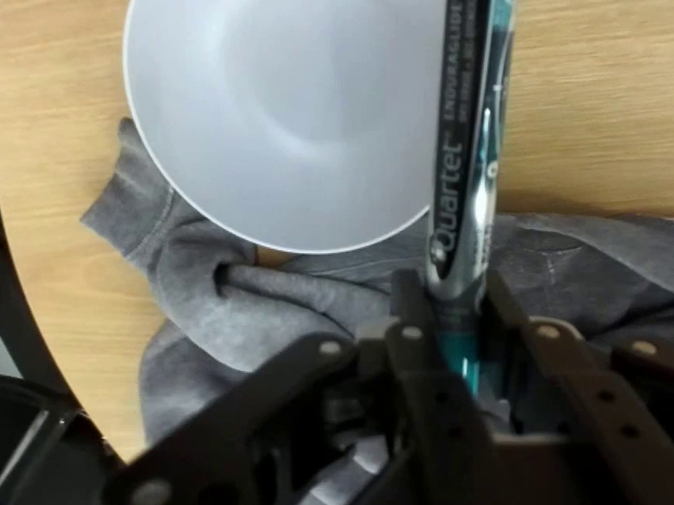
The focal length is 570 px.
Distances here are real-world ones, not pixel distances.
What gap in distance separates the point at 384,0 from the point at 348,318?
7.62 inches

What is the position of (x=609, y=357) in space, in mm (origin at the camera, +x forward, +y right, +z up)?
(124, 59, -23)

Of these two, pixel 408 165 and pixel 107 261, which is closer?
pixel 408 165

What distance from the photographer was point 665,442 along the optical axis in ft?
0.286

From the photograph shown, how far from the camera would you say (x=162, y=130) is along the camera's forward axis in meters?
0.287

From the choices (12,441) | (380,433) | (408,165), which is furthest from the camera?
(12,441)

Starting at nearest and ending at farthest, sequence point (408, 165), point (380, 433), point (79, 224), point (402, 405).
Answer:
point (402, 405), point (380, 433), point (408, 165), point (79, 224)

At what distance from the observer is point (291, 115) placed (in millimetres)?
331

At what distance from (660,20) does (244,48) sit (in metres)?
0.213

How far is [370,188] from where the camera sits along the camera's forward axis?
0.318 metres

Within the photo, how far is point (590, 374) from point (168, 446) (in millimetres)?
75

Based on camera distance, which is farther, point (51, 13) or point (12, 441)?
point (12, 441)

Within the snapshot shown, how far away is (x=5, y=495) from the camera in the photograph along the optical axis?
847mm

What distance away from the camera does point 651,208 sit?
1.081 feet

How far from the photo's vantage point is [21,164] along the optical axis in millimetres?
387

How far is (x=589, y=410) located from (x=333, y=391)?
4.7 cm

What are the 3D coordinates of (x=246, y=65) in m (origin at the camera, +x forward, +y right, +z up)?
(0.320, -0.051, 0.105)

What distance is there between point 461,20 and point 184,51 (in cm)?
20.7

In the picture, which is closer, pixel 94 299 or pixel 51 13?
pixel 51 13

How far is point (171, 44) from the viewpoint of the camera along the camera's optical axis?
282mm

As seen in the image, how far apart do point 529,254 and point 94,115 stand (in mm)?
281

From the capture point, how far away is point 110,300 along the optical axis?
43.3cm

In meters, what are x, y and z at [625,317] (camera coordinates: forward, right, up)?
(0.349, 0.176, -0.040)
